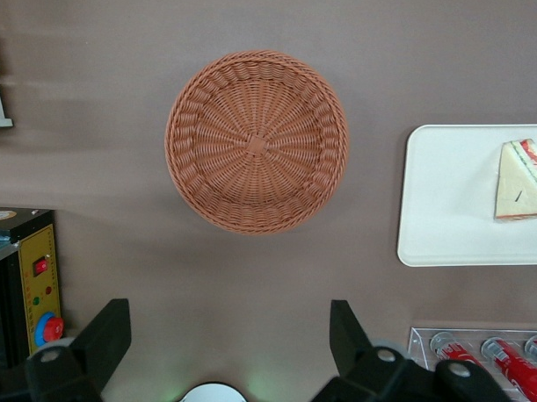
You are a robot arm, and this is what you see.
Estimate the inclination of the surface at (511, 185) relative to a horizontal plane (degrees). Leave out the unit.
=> 6
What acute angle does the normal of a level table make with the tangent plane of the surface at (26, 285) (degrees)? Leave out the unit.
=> 3
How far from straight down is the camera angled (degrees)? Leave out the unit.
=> 14
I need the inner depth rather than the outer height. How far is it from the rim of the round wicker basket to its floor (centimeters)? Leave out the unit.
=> 4.6
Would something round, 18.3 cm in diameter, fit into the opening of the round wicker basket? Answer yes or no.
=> Yes.
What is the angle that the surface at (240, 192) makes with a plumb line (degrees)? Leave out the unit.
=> 88
